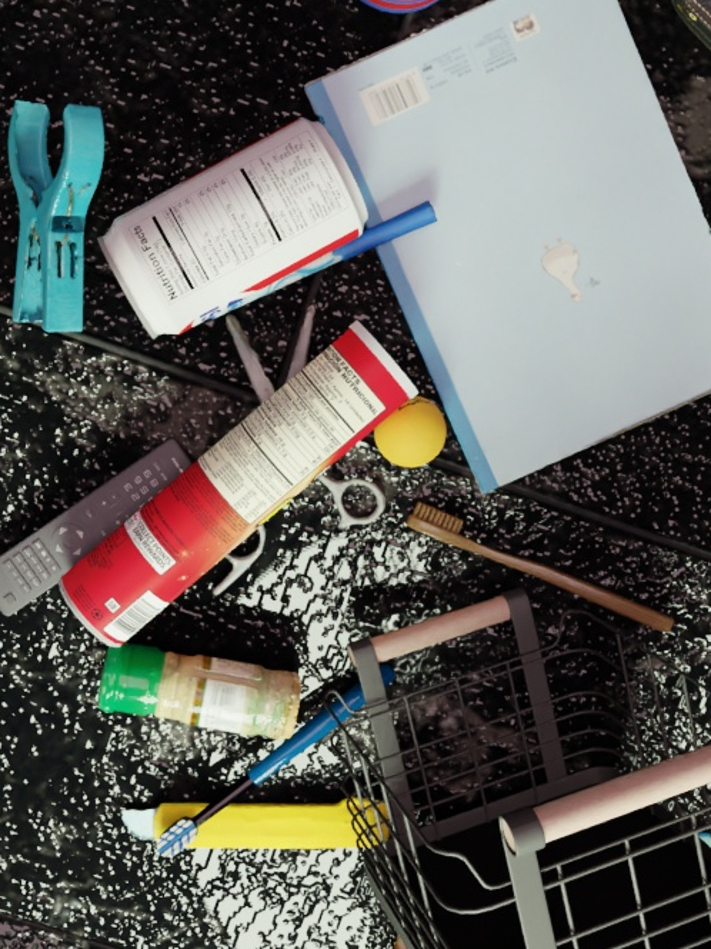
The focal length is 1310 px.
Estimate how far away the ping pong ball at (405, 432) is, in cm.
73.1
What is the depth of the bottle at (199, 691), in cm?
73.8
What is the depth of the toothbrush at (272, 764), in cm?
75.0
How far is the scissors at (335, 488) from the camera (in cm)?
74.2
